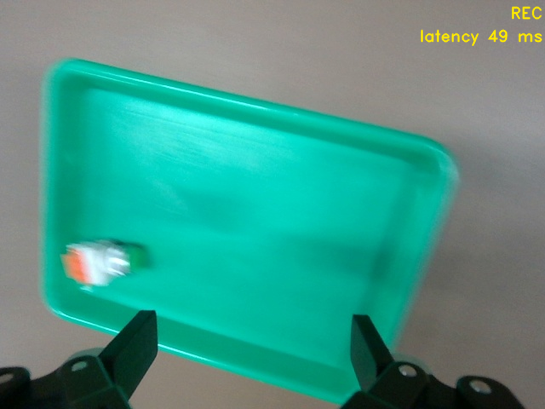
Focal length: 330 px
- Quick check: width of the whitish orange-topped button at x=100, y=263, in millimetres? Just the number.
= 43
